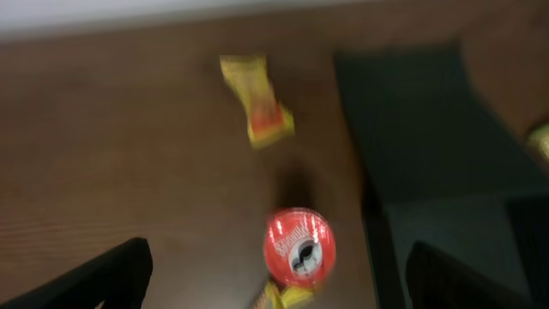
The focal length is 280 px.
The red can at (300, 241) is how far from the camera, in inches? 10.6
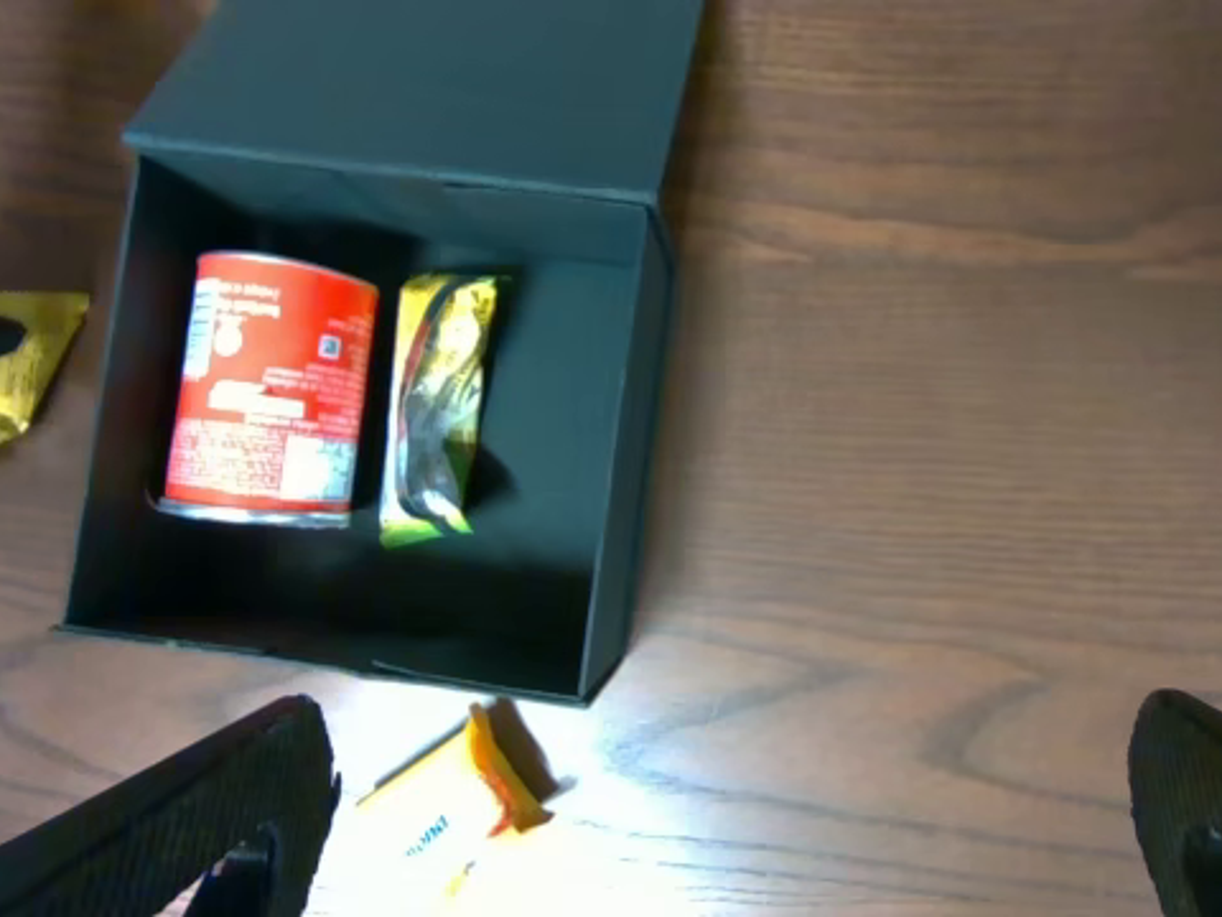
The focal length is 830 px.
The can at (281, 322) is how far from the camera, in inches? 12.2
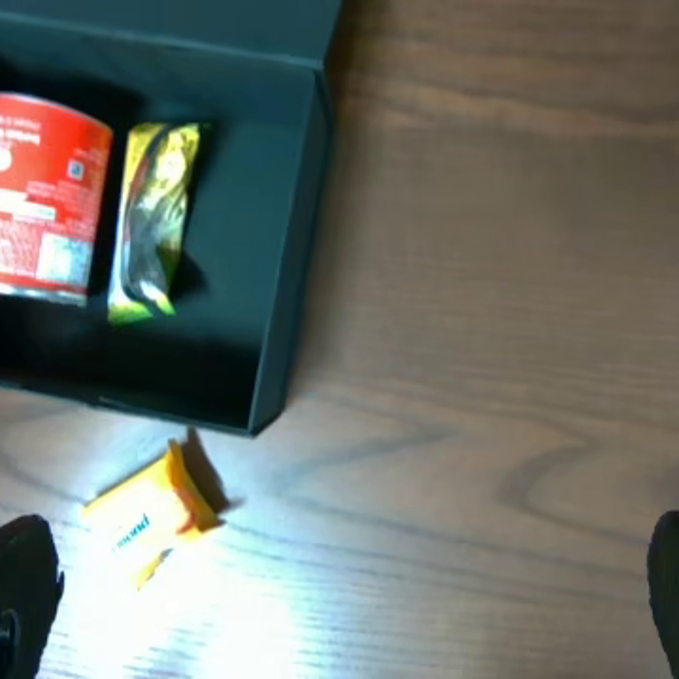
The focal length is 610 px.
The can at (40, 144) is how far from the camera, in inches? 12.2
